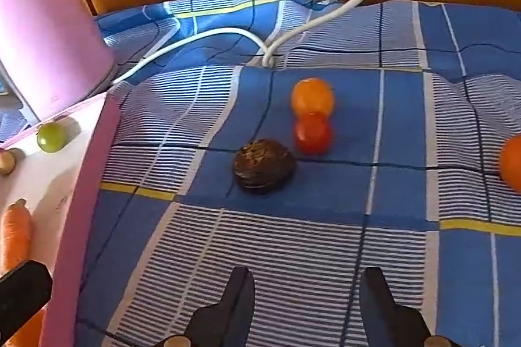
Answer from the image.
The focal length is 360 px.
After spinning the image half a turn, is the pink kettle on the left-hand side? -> No.
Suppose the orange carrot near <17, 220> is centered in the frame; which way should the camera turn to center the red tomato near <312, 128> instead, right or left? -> Right.
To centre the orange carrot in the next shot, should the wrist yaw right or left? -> Left.
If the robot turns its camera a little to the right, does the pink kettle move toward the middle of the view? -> No.
